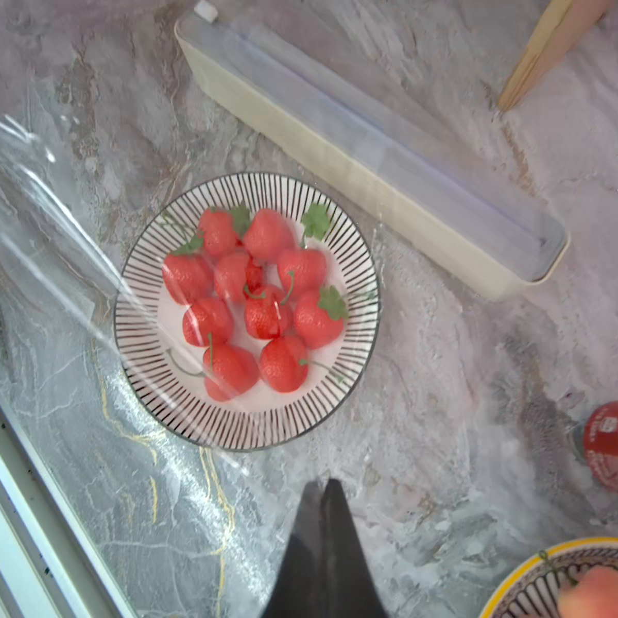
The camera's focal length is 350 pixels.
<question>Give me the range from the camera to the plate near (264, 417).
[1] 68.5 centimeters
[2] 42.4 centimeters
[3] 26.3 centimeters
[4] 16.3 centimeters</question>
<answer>[3] 26.3 centimeters</answer>
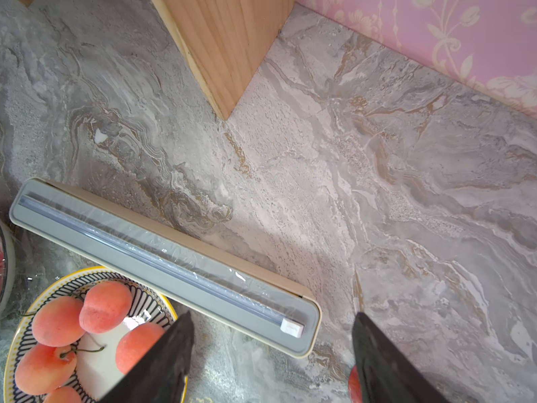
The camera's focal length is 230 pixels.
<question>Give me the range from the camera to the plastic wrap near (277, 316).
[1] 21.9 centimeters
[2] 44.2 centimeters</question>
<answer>[1] 21.9 centimeters</answer>
